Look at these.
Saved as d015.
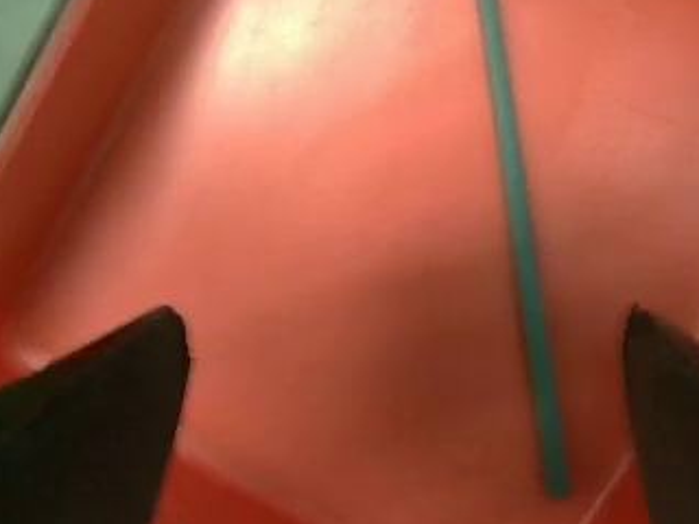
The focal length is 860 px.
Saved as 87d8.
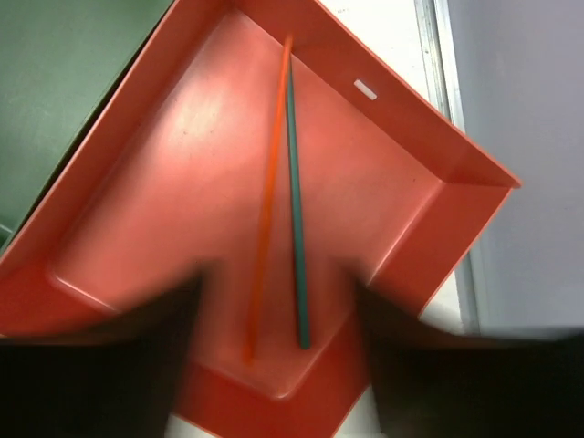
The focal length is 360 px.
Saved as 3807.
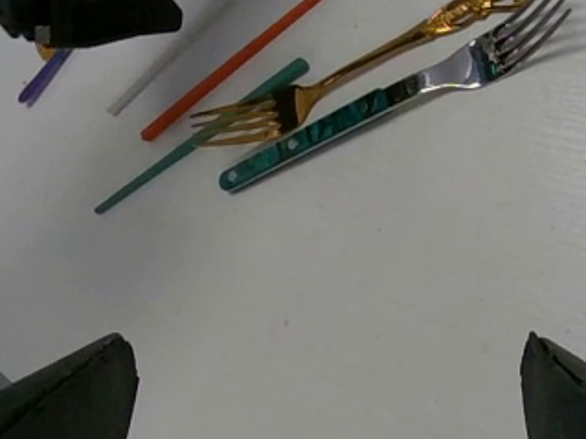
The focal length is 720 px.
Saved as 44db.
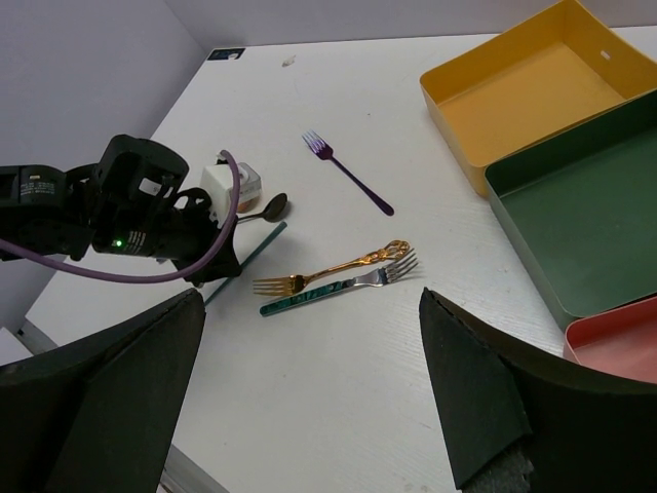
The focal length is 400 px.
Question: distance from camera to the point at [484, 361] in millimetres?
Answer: 89

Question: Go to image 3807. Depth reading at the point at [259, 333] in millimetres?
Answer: 389

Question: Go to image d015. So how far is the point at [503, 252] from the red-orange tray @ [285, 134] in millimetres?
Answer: 69

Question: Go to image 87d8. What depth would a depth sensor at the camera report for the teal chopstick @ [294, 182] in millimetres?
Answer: 223

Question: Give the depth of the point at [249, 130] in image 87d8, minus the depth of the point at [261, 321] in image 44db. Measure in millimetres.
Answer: -305

